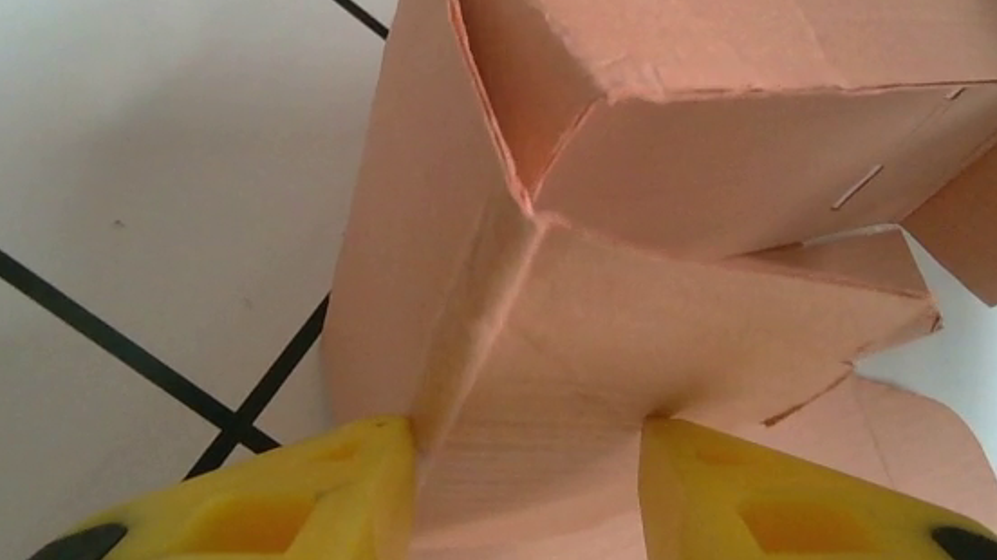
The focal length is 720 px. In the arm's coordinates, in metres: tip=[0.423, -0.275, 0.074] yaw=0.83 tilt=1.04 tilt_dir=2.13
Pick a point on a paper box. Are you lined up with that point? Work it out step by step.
Paper box: pixel (654, 138)
Where the gripper would land, going straight down: (527, 452)
Offset right in the image ≈ -0.009 m (measured parallel to the ground, though from here the point appears right of the landing spot)
Offset up in the image ≈ 0.020 m
Image right, in the arm's axes = (cos(yaw), sin(yaw)) = (cos(0.83), sin(0.83)) = (0.675, 0.738)
Image up, in the arm's axes = (-sin(yaw), cos(yaw)) = (-0.738, 0.675)
Move = offset right × image right + offset up × image up = -0.009 × (0.675, 0.738) + 0.020 × (-0.738, 0.675) = (-0.021, 0.007) m
Target = tip + move = (0.423, -0.275) + (-0.021, 0.007) = (0.402, -0.268) m
Length of the move = √((-0.021)² + 0.007²) = 0.022 m
Lined up (within 0.02 m)? 0.022 ≥ 0.02, so no
